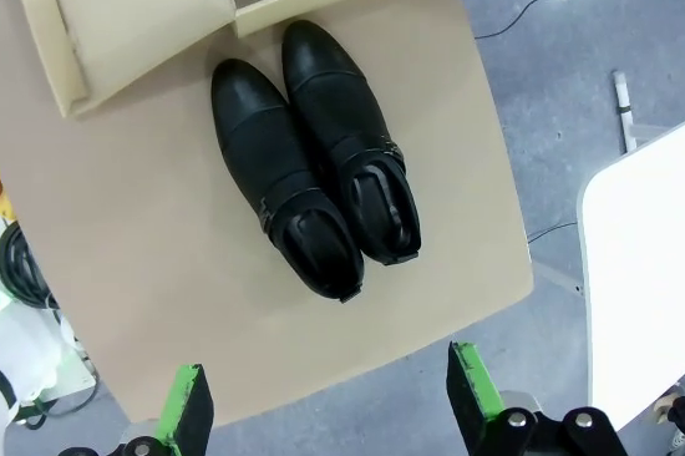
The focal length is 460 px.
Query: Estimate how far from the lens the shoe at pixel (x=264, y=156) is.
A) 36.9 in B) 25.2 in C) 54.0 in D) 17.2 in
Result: D
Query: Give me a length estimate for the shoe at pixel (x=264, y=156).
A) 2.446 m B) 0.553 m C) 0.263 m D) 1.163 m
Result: C
